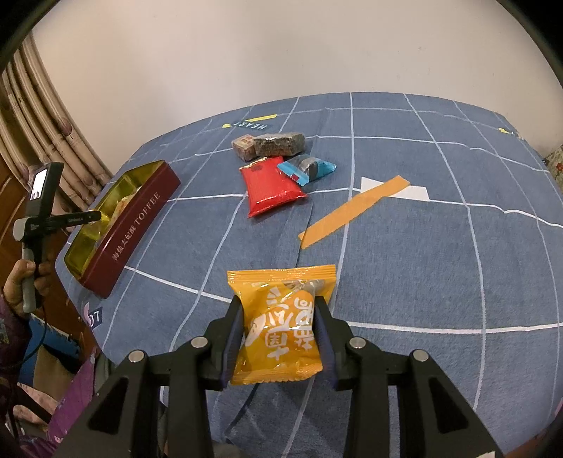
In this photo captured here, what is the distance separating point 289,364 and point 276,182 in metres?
0.184

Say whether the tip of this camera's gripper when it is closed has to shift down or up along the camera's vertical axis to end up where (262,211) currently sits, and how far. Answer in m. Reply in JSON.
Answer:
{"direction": "up", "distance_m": 0.068}

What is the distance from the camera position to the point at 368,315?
136 mm

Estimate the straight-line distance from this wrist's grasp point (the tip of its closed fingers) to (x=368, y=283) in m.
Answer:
0.070

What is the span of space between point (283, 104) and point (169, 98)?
0.393m

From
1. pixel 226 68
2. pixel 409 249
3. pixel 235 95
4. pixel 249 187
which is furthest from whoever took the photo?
pixel 235 95

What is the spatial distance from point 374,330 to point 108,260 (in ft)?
1.030

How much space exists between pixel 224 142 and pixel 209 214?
8.22 inches

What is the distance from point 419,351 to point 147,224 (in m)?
0.342

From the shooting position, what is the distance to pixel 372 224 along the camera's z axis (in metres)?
0.178

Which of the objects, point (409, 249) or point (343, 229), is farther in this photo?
point (343, 229)

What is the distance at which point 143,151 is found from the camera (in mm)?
608

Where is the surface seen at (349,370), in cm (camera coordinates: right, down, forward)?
(2.5, 4.4, 6.3)

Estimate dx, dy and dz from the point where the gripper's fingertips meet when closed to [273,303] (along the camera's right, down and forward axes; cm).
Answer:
(-0.3, -0.7, -2.6)

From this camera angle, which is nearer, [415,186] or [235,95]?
[415,186]

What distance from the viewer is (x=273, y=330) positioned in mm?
94

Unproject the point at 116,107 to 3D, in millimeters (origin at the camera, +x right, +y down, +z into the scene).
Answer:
(-641, -543, 551)

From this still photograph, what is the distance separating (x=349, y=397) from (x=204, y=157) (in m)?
0.410

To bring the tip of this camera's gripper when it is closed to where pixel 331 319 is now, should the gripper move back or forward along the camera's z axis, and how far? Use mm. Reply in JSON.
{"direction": "back", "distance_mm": 40}

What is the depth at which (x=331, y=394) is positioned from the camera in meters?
0.111

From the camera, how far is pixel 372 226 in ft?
0.580

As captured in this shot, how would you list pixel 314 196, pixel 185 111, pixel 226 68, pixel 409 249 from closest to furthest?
1. pixel 409 249
2. pixel 314 196
3. pixel 226 68
4. pixel 185 111

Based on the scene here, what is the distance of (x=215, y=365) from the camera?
0.066 m

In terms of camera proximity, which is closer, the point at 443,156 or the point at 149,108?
the point at 443,156

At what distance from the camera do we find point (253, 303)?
0.102 m

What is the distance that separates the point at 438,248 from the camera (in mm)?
144

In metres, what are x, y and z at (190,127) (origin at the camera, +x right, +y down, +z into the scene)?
(-0.261, -0.350, 0.548)
